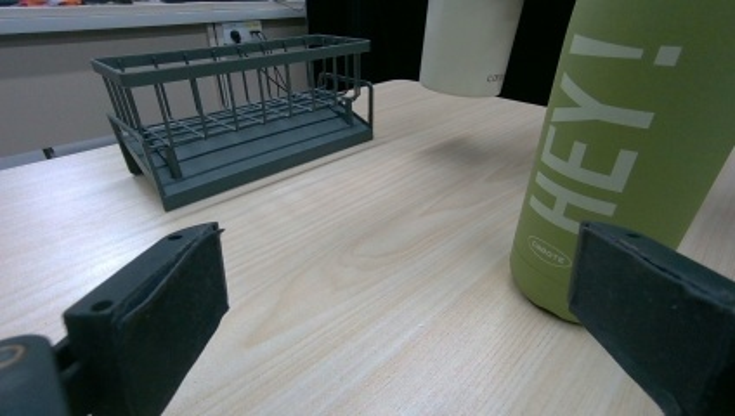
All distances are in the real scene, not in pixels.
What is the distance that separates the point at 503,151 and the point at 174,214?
1.046ft

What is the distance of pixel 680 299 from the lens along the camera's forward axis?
0.062 m

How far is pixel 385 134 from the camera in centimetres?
44.7

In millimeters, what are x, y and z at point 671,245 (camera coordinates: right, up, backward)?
(130, -16, -160)

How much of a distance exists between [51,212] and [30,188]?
66 millimetres

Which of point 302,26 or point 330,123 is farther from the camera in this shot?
point 302,26

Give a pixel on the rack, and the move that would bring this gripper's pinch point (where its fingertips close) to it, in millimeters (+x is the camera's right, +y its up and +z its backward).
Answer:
(234, 130), offset (-138, 82, -250)

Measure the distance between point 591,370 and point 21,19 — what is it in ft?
5.309

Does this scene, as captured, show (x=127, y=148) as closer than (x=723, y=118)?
No

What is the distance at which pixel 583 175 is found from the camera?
156mm

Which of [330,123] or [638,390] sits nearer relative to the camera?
[638,390]

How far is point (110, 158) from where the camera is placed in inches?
15.35

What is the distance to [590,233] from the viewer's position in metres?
0.085

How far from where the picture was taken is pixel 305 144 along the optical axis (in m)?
0.375

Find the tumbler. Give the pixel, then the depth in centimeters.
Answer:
(468,44), 30.3 centimeters

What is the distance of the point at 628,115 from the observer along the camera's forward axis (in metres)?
0.138

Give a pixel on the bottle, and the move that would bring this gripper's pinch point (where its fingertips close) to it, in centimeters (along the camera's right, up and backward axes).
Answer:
(614, 148), offset (8.6, 3.1, -3.1)

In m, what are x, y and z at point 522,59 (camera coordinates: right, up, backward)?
(0.366, 0.351, -0.883)

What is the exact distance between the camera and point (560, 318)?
19.5 cm

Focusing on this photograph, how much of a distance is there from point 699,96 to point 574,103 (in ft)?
0.126
